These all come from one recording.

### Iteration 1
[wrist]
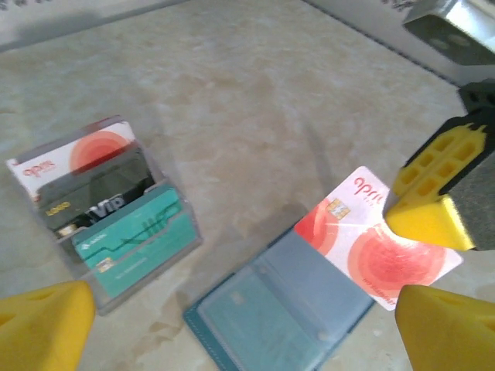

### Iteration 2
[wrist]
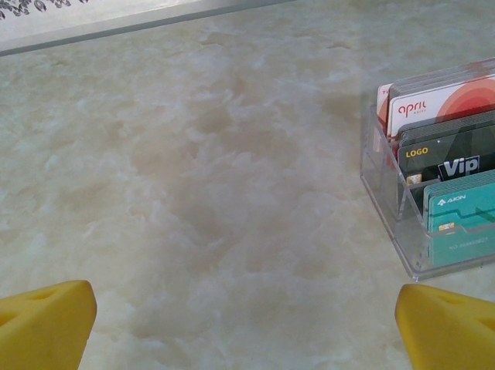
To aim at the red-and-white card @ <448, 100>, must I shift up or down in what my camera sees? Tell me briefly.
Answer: Up.
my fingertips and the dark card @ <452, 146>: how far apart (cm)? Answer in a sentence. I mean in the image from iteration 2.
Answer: It measures 19.0 centimetres.
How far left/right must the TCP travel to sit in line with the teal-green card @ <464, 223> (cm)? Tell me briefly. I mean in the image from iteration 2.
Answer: 14.8 centimetres right, roughly.
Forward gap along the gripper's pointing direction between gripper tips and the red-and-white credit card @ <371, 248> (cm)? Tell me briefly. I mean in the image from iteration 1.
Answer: 7.5 centimetres ahead.
